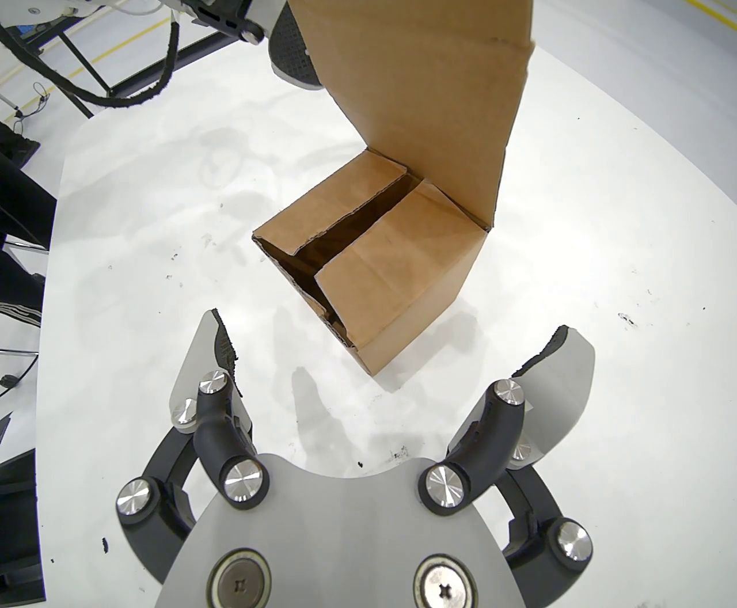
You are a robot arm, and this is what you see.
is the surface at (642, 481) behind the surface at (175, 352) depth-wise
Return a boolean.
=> False
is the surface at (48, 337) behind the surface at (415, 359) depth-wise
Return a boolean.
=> True
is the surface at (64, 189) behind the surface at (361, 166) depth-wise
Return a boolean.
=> True
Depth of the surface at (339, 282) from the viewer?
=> 0.117 meters
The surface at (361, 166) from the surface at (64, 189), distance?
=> 0.425 meters
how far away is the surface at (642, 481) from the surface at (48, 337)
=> 0.456 meters
